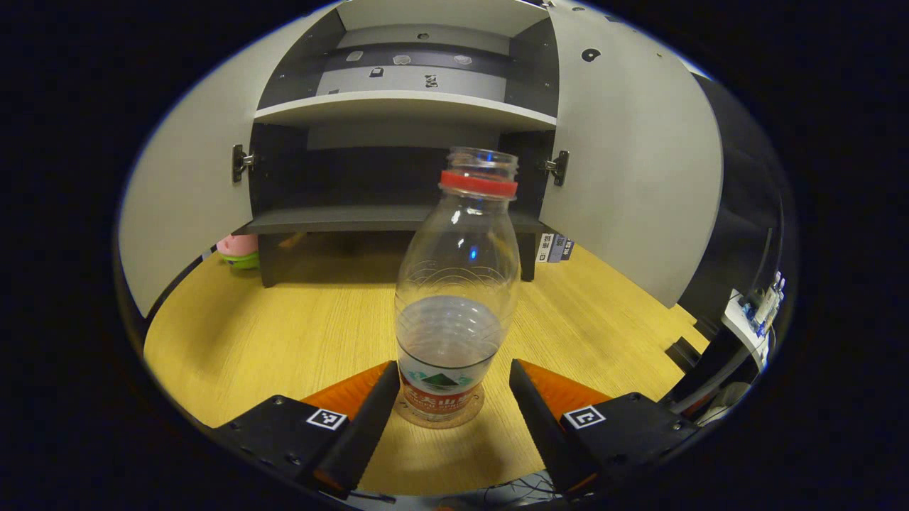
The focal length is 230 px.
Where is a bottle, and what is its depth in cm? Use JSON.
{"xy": [459, 272], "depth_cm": 8.1}
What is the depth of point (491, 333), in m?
0.092
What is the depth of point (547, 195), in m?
0.308
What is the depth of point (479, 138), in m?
0.455
